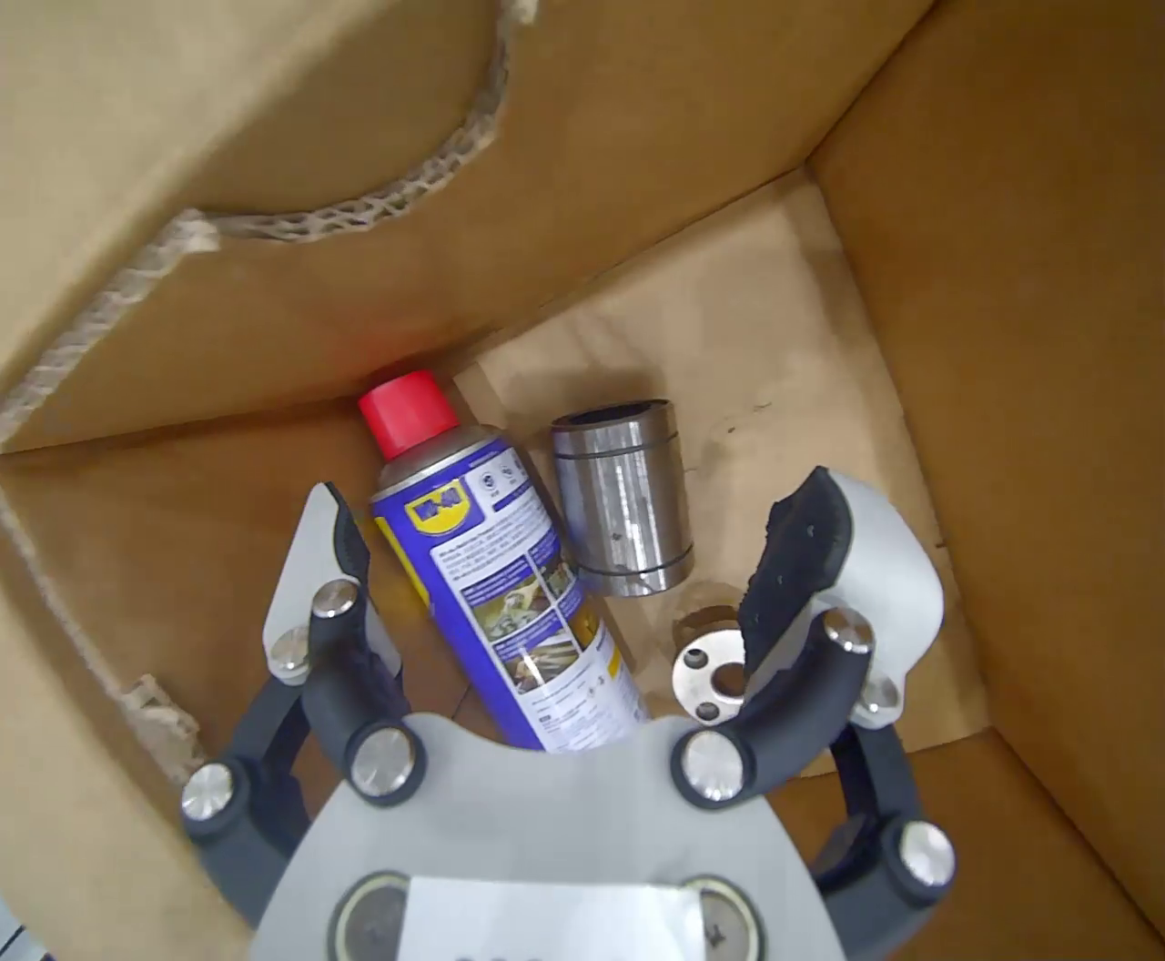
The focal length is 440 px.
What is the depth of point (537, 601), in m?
0.168
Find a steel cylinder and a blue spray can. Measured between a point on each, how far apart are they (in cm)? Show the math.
Steel cylinder: at (622, 498), depth ≈ 15.7 cm
Blue spray can: at (498, 553), depth ≈ 16.3 cm
Offset in the image plane ≈ 5.0 cm
Depth offset = 16.3 − 15.7 = 0.6 cm
Straight-line distance = √(offset in the image plane² + depth offset²) = √(5.0² + 0.6²) = 5.0 cm
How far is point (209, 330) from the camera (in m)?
0.083
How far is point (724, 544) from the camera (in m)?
0.208
